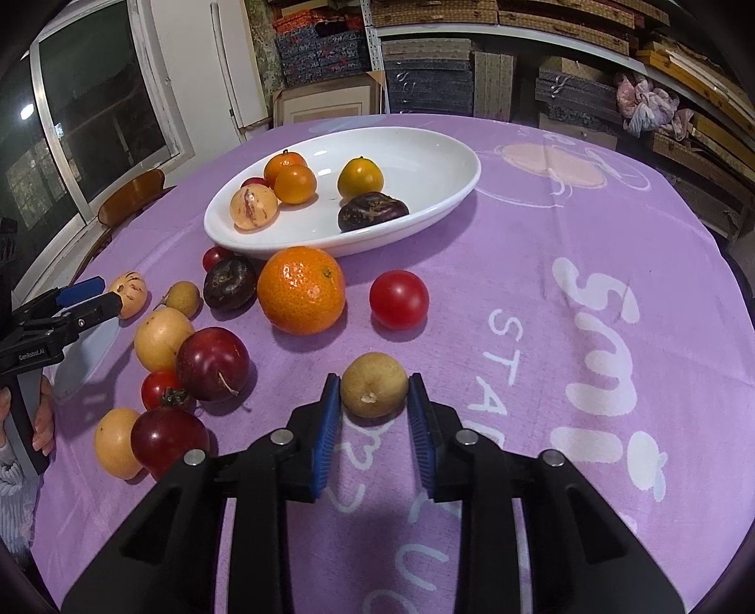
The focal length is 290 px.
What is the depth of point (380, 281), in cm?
14.8
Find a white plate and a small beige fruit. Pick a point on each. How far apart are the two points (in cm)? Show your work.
White plate: at (428, 169), depth ~ 26.8 cm
Small beige fruit: at (373, 384), depth ~ 11.3 cm
Gap in the image plane ~ 18.3 cm
Depth gap = 26.8 - 11.3 = 15.5 cm
Straight-line distance = sqrt(gap in the image plane**2 + depth gap**2) = sqrt(18.3**2 + 15.5**2) = 24.0 cm
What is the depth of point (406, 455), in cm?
11.4
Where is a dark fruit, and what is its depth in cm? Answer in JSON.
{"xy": [213, 365], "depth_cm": 12.0}
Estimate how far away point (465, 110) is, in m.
0.99
